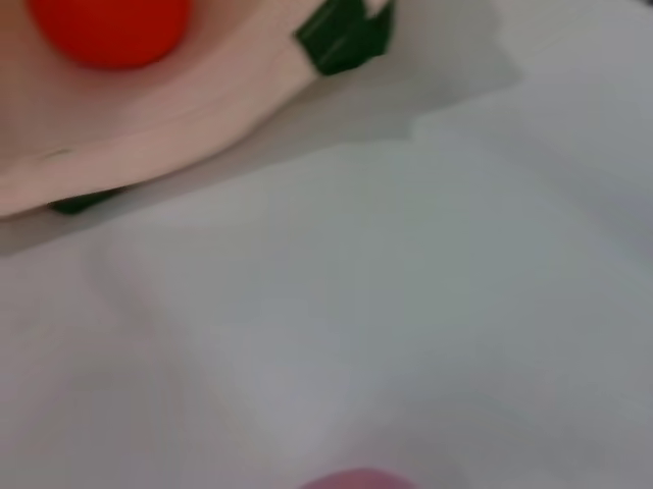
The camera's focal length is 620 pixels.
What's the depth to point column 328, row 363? 26.4 cm
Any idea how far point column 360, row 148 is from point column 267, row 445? 14.9 cm
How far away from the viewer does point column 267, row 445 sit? 25.1 cm
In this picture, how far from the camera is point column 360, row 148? 31.0 cm
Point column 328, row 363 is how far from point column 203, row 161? 12.5 cm
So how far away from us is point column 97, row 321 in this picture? 28.3 cm
